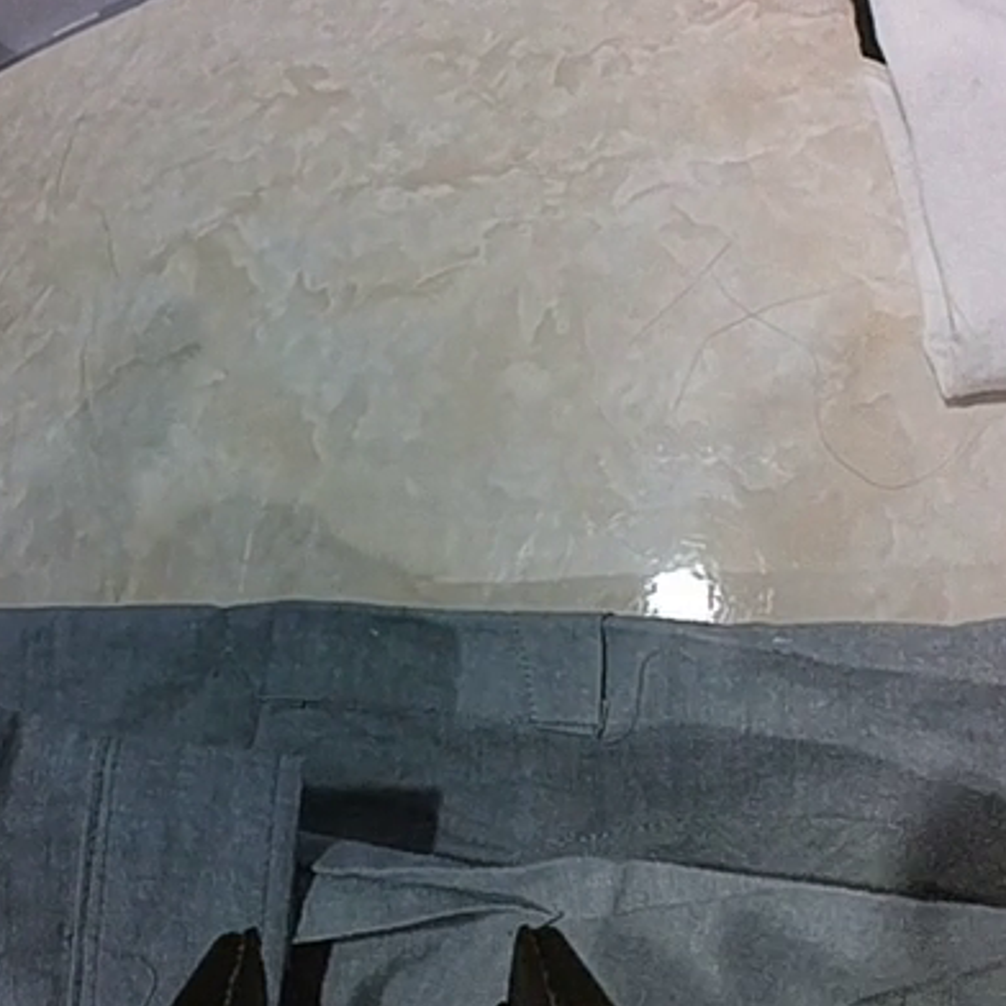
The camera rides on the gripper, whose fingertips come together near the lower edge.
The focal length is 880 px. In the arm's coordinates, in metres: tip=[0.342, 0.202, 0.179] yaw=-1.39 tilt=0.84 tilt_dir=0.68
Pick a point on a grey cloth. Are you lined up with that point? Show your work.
Grey cloth: at (871, 868)
Where the gripper would land if it went straight down: (645, 843)
Offset right in the picture ~ 0.061 m
Offset up in the picture ~ -0.011 m
Picture right, in the arm's axes = (cos(yaw), sin(yaw)) = (cos(-1.39), sin(-1.39)) = (0.180, -0.984)
Picture up, in the arm's axes = (-sin(yaw), cos(yaw)) = (0.984, 0.180)
Move = offset right * picture right + offset up * picture up = 0.061 * (0.180, -0.984) + (-0.011) * (0.984, 0.180) = (0.000, -0.062) m
Goal = tip + move = (0.342, 0.202) + (0.000, -0.062) = (0.342, 0.140) m
Distance to move = sqrt(0.000**2 + (-0.062)**2) = 0.062 m
Lined up (within 0.02 m)? 0.062 >= 0.02, so no
